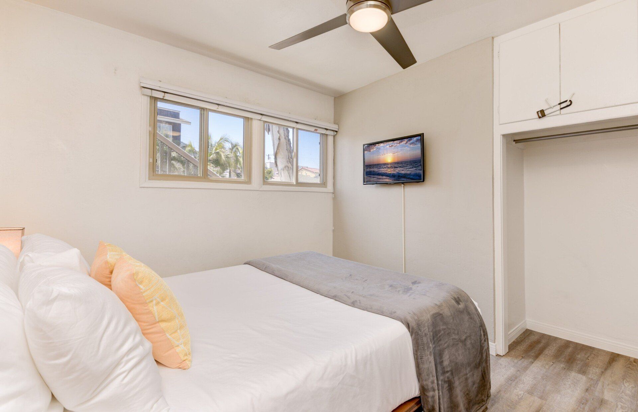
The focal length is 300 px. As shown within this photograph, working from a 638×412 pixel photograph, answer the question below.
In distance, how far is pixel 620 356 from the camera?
2416mm

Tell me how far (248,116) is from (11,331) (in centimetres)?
299

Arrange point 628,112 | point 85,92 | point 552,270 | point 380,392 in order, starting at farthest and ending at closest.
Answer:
point 552,270 > point 85,92 > point 628,112 > point 380,392

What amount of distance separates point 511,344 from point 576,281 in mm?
836

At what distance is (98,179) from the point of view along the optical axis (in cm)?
249

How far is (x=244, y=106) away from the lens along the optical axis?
128 inches

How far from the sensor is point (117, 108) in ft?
8.45

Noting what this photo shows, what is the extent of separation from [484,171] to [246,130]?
254 cm

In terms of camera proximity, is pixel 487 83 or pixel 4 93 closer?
pixel 4 93

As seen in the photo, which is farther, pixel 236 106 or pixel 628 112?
pixel 236 106

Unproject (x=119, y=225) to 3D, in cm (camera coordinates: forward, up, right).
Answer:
(258, -17, -174)

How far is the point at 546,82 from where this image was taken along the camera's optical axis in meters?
2.37

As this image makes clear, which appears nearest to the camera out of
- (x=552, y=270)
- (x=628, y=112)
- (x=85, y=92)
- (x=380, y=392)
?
(x=380, y=392)

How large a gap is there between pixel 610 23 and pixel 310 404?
3.08 metres

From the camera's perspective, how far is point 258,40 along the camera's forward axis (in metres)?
2.74

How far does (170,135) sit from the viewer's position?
2.96 m

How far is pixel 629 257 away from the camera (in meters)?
2.45

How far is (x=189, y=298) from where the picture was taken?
5.79ft

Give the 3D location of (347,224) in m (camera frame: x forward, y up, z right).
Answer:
(4.00, -0.24, 0.38)

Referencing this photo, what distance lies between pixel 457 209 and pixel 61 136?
11.4 feet

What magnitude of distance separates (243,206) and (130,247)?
3.76 ft

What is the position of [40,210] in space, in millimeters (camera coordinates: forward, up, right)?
(2262, -37, -2127)

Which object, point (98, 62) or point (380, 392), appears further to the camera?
point (98, 62)
